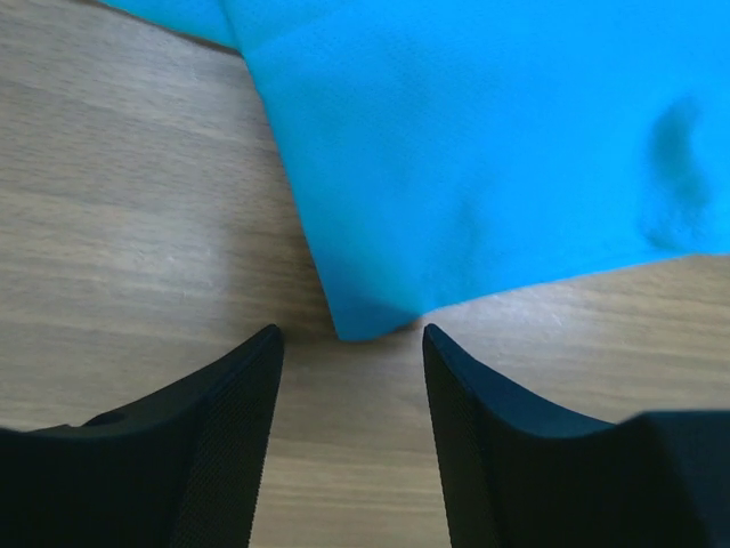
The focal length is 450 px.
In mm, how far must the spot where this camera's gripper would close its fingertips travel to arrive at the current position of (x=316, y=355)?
18

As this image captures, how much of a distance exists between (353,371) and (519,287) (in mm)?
66

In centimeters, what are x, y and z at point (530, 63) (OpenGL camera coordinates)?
(4.7, 6.3, -12.8)

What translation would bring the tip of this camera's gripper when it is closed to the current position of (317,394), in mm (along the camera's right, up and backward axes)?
(-12, -24, -16)

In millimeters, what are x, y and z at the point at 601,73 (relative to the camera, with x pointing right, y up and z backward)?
(69, 61, -131)

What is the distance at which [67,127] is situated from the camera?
12.4cm

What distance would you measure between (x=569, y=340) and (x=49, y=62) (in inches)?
7.43

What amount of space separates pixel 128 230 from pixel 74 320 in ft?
0.120

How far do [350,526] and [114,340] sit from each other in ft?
0.402

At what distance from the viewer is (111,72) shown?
0.121 meters

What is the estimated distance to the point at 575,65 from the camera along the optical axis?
13.0 centimetres

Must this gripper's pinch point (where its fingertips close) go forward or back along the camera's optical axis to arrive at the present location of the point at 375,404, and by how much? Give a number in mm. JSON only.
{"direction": "forward", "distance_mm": 20}

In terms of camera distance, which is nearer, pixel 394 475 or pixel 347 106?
pixel 347 106

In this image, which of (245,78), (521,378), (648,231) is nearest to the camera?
(245,78)

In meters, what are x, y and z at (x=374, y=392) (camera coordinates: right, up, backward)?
(0.003, -0.042, -0.167)

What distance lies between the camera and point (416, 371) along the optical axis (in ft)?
0.546

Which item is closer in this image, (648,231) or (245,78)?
(245,78)

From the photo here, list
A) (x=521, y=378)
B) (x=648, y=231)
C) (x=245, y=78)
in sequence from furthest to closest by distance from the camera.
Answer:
(x=521, y=378) > (x=648, y=231) > (x=245, y=78)

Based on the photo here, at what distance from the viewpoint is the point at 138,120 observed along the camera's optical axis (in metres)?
0.126

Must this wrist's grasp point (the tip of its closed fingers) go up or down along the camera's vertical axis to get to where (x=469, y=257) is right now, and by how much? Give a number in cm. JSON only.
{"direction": "up", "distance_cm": 2.6}

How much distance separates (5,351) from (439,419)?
14.1cm

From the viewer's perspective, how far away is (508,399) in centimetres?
8.5

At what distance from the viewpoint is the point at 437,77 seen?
0.418ft

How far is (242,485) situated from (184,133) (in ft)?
0.319

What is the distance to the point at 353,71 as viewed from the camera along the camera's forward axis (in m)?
0.126

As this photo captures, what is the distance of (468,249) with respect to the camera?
0.147 metres

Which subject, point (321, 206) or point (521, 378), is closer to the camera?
point (321, 206)
